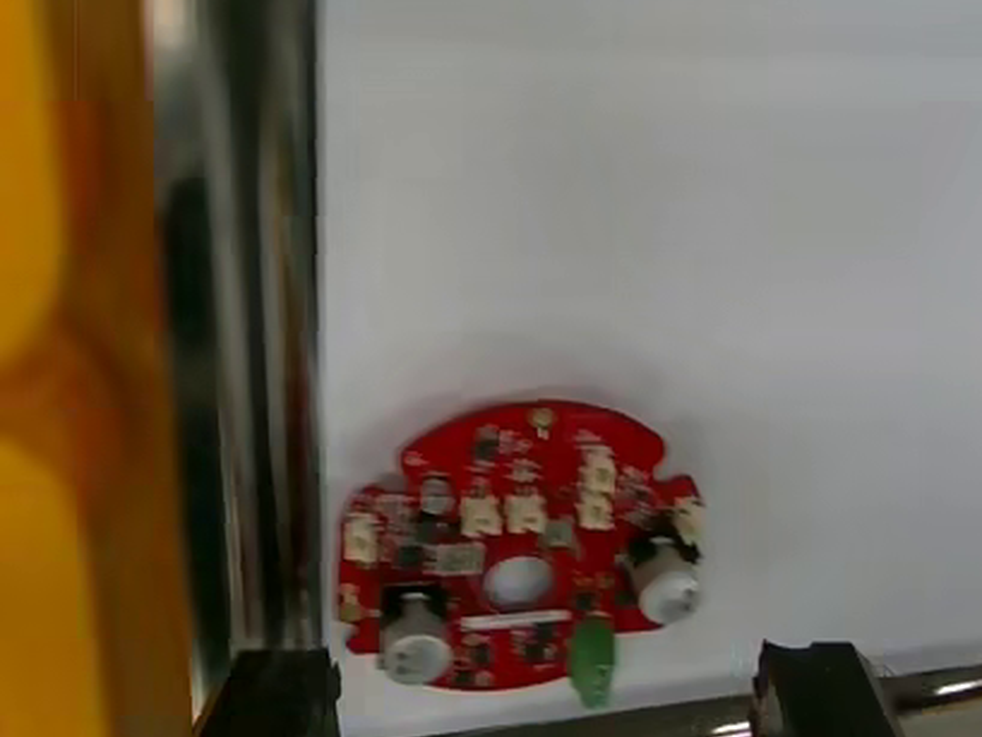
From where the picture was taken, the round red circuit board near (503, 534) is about 23 cm away.
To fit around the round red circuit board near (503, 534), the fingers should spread 9 cm.
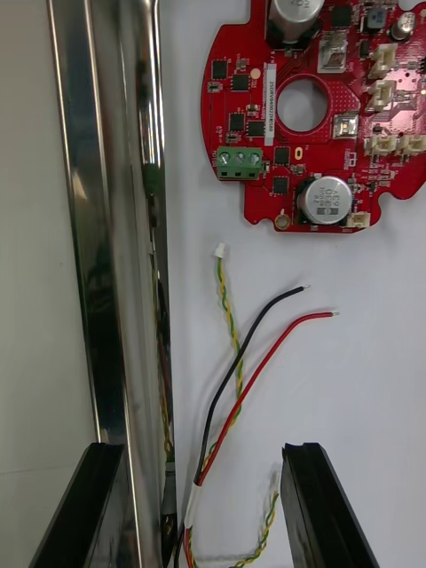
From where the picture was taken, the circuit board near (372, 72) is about 12 cm away.
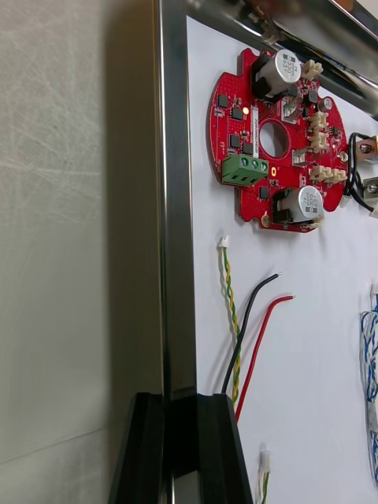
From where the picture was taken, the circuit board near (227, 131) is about 15 cm away.
